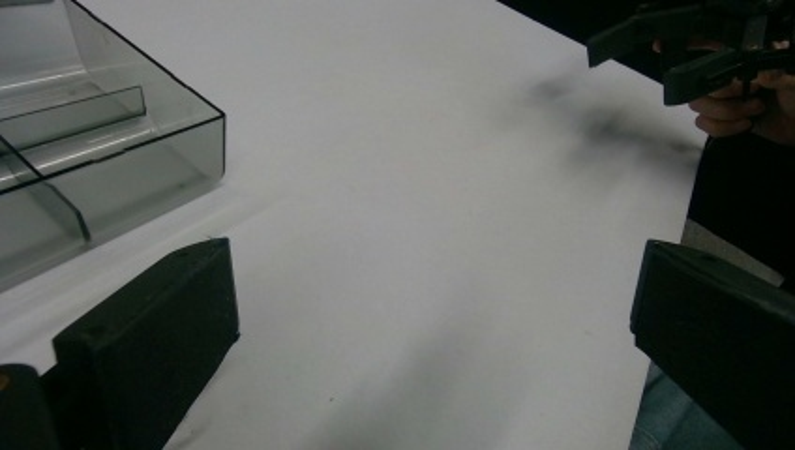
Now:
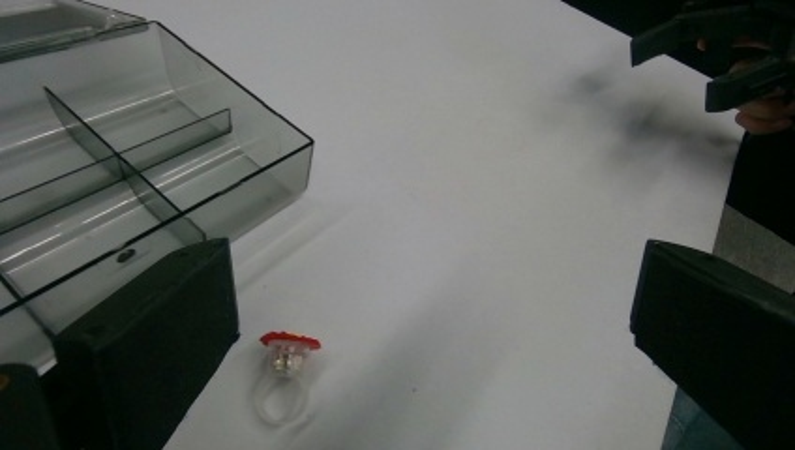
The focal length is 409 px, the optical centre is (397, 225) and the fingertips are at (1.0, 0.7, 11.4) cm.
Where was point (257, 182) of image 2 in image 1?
[156, 158]
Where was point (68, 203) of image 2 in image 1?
out of view
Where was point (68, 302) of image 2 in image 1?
out of view
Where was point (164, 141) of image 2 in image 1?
[53, 116]
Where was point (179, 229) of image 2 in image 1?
[45, 198]
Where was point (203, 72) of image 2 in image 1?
[111, 45]
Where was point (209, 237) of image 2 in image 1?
[91, 217]
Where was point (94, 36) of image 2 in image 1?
out of view
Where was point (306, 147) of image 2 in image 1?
[216, 119]
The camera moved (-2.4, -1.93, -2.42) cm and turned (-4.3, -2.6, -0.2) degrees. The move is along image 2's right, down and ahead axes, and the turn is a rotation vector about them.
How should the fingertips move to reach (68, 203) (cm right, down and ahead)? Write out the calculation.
In image 1: out of view, so can't triangulate
Estimated depth: about 18.1 cm
Right of the camera: about -14.8 cm
Down from the camera: about -1.0 cm
Offset = (right, down, depth) - fingertips = (-14.8, -1.0, 18.1) - (1.0, 0.7, 11.4) = (-15.8, -1.7, 6.7) cm
Is that point where the fingertips would close? no
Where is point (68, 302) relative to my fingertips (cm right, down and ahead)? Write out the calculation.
In image 1: out of view, so can't triangulate
Estimated depth: about 13.3 cm
Right of the camera: about -10.9 cm
Down from the camera: about 2.6 cm
Offset = (right, down, depth) - fingertips = (-10.9, 2.6, 13.3) - (1.0, 0.7, 11.4) = (-11.9, 1.9, 1.9) cm
Is that point where the fingertips would close? no
